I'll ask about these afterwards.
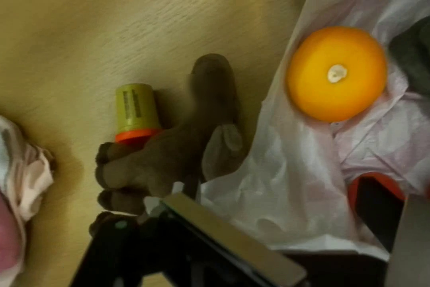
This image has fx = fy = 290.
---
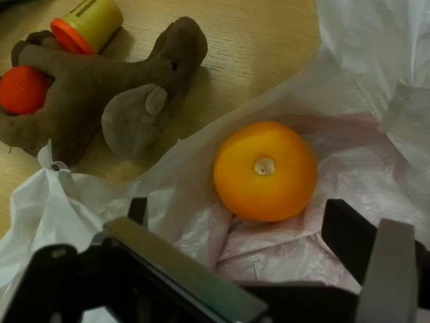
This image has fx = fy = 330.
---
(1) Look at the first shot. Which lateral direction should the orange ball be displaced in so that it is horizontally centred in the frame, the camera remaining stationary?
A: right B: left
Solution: B
